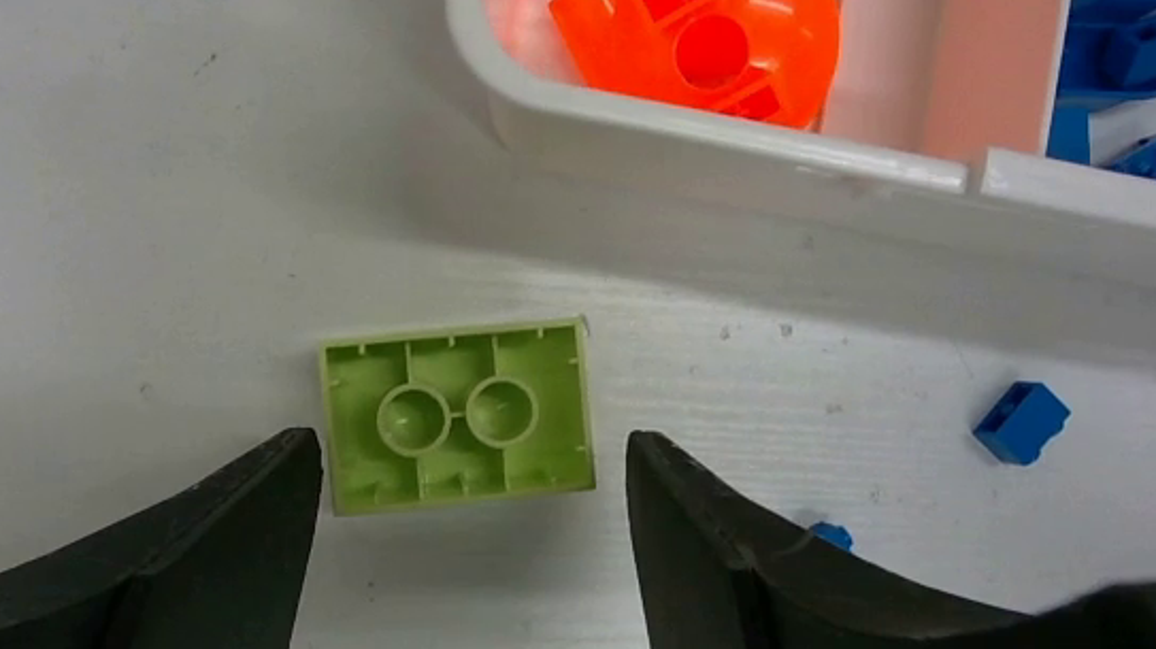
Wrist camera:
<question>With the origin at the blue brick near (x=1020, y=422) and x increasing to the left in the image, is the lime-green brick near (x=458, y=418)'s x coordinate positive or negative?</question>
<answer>Positive</answer>
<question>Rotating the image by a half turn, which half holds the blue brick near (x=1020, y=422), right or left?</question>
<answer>Left</answer>
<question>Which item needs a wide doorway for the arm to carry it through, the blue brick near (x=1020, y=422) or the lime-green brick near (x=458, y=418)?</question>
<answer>The lime-green brick</answer>
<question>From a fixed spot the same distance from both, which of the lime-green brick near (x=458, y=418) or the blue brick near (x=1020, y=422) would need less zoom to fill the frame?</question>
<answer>The lime-green brick</answer>
